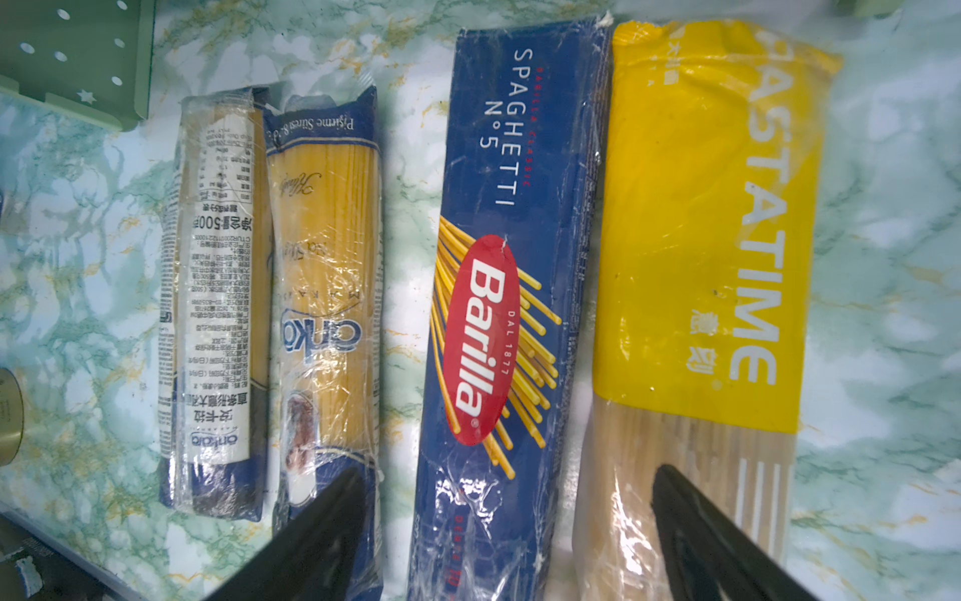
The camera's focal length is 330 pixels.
- Should the operator aim the camera further right or left to push the yellow-navy bag at column 328, row 291 out of the frame sooner?
A) left
B) right
- B)
- Suppose the arm on whichever side of the frame is closer handles the yellow-navy bag at column 328, row 291. Is that the right-side arm?
A) yes
B) no
- B)
- If an object at the centre and the yellow bag at column 707, row 234 were listed from right to left, would the yellow bag at column 707, row 234 be listed before or after the centre object?
A) before
B) after
- A)
- If you had to point to where the yellow bag at column 707, row 234 is, would you point right or left of centre?
A) left
B) right
- B)
